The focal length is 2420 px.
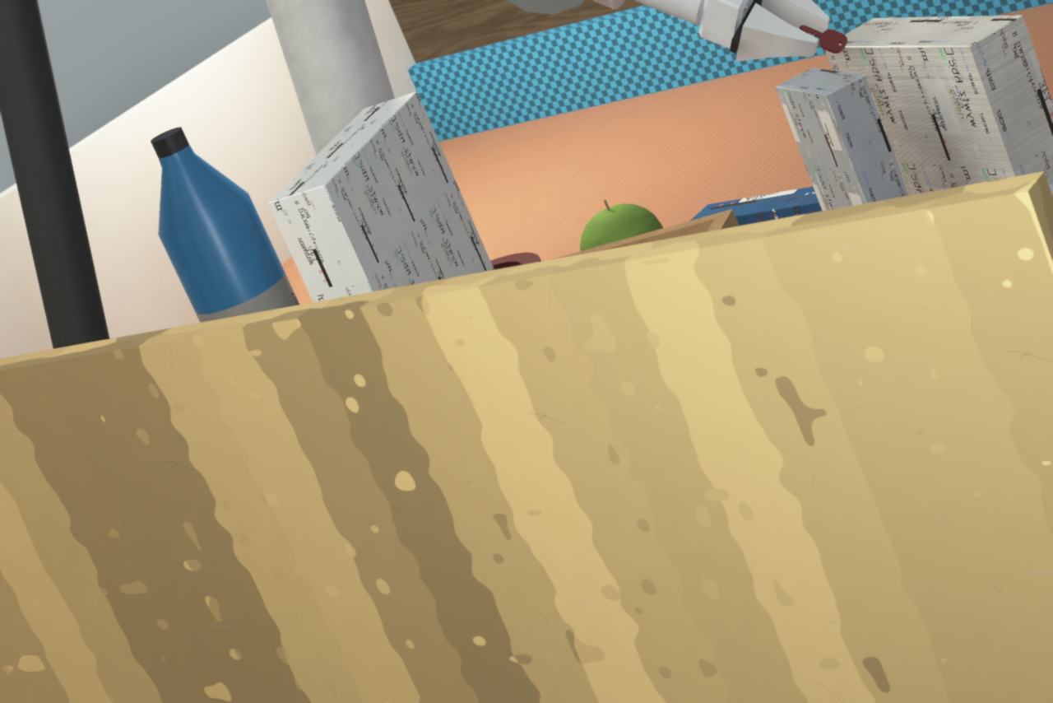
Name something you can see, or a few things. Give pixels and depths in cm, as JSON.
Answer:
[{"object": "box", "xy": [955, 97], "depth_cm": 194.2}]

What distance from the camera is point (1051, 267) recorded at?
1.035 m

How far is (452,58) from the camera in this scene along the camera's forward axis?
3012 millimetres

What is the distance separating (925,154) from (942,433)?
37.13 inches

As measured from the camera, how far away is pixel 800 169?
237.5cm

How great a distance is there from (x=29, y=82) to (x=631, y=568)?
87.7 cm

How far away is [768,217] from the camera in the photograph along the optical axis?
218.4 centimetres

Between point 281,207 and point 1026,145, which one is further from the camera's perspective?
point 1026,145

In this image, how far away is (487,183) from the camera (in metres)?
2.801

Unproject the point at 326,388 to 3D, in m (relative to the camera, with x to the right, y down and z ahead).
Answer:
(-0.108, 0.020, 1.303)

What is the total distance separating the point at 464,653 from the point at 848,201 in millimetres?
720

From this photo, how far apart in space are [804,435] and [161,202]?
3.575 ft

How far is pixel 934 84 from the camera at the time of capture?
6.423 ft

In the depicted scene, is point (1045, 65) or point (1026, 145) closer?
point (1026, 145)

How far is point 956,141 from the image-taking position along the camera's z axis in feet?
6.470

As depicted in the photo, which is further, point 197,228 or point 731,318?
point 197,228

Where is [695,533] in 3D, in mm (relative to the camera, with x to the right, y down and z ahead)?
(85, 92, 1217)

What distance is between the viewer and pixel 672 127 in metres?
2.707
